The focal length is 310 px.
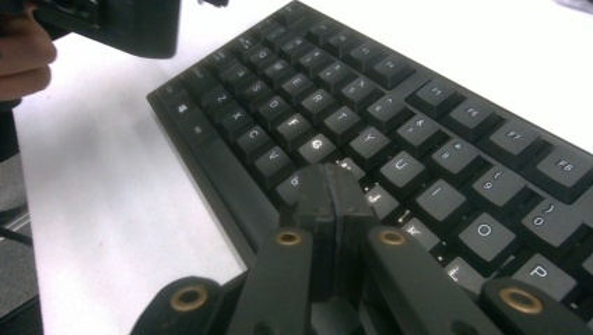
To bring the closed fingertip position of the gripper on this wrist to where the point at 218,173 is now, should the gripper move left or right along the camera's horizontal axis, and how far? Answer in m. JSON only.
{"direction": "left", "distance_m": 0.046}

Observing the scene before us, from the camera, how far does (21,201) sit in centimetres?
110.2

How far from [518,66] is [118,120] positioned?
257 mm

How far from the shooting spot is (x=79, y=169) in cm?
19.7

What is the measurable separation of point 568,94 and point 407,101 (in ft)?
0.274

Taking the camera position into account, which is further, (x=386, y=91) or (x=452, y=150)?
(x=386, y=91)

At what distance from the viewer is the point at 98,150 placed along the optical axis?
20.3 cm

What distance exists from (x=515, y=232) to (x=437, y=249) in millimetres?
28

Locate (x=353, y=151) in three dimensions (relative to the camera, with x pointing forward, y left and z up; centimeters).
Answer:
(13.6, -2.5, 0.7)

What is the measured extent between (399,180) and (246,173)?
0.068m

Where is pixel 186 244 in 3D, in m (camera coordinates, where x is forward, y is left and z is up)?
(0.150, 0.054, -0.038)

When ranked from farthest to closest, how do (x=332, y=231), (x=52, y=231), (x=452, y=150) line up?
1. (x=52, y=231)
2. (x=452, y=150)
3. (x=332, y=231)

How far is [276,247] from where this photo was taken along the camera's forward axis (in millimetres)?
65

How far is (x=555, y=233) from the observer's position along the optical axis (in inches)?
3.85

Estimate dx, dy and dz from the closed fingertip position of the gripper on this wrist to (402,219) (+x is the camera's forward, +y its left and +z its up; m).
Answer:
(0.002, -0.031, -0.013)

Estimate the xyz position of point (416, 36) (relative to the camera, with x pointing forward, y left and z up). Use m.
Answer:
(0.201, -0.080, 0.087)

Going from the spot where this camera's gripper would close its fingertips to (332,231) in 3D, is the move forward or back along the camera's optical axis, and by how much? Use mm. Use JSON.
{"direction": "back", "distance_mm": 36}

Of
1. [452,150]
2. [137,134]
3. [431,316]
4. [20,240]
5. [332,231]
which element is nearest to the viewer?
[431,316]

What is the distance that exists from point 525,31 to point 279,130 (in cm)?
16.4

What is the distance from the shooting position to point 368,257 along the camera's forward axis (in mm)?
68

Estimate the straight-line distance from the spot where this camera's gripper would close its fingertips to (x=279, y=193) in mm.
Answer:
25

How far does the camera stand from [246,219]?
0.131 m

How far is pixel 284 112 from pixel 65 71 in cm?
23.7

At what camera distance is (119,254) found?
0.155 metres

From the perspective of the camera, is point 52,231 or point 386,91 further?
point 52,231

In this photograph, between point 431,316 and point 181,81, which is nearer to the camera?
point 431,316

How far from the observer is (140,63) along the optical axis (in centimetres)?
25.2
